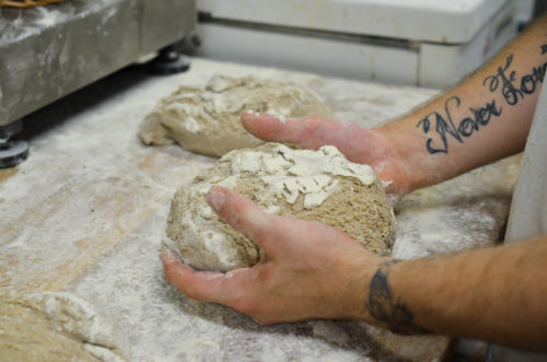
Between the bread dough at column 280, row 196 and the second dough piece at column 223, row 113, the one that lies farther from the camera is the second dough piece.
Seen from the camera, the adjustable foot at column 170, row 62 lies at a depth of 124 centimetres.
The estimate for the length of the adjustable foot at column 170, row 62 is 5 centimetres.
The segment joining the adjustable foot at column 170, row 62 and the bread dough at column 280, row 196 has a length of 49 centimetres.
